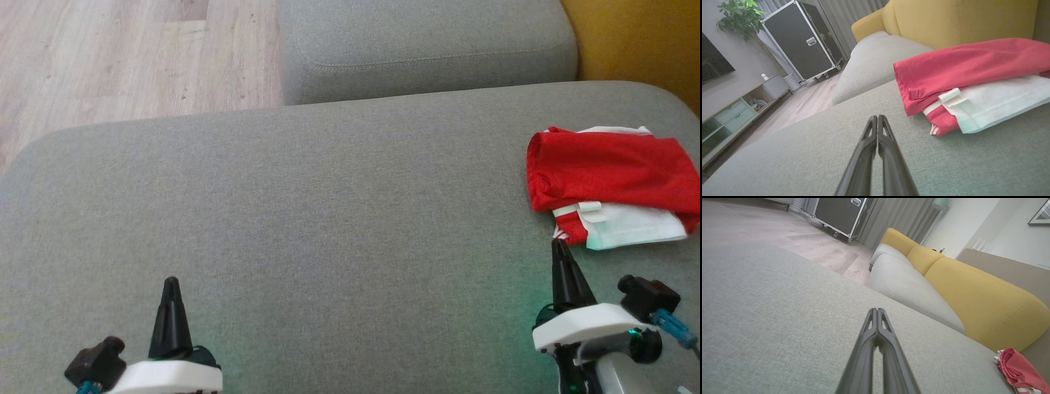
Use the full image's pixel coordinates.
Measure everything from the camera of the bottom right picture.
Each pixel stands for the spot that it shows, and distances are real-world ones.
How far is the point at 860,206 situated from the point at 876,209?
114.1cm

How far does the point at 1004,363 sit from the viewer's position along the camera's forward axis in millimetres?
361

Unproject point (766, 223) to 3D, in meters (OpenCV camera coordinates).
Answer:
(-1.196, -0.857, 1.388)

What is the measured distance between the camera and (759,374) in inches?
4.77

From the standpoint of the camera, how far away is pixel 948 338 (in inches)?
15.22

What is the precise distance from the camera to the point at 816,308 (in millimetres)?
225

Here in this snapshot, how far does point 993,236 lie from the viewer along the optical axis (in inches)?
62.45

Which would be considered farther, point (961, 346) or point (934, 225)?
point (934, 225)

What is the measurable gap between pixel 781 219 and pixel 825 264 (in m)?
1.176

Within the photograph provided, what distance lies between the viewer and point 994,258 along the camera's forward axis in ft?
3.958

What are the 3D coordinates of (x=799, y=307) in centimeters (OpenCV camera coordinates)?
(-12.0, 0.9, 20.8)

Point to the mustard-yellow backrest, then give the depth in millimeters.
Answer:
(974,301), 834 millimeters

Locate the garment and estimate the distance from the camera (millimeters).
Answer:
(1017, 369), 351 millimeters

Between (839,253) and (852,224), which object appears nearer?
(839,253)

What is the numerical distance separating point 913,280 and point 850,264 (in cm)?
102.1

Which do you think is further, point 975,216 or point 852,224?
point 852,224

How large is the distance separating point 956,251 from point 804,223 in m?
2.389

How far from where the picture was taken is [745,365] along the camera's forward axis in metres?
0.120

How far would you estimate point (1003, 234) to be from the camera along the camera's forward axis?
1512 mm
